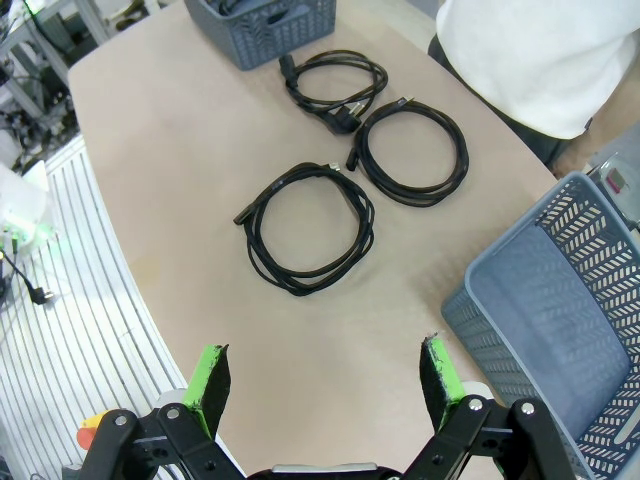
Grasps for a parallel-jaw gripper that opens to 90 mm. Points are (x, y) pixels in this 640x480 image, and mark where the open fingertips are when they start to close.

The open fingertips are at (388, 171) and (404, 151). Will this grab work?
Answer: No

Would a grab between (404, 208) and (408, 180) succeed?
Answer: Yes

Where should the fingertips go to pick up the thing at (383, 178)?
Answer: [[448, 161], [473, 170]]

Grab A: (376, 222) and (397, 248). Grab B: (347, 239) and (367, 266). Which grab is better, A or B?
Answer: B

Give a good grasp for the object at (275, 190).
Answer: [[257, 271], [279, 253]]

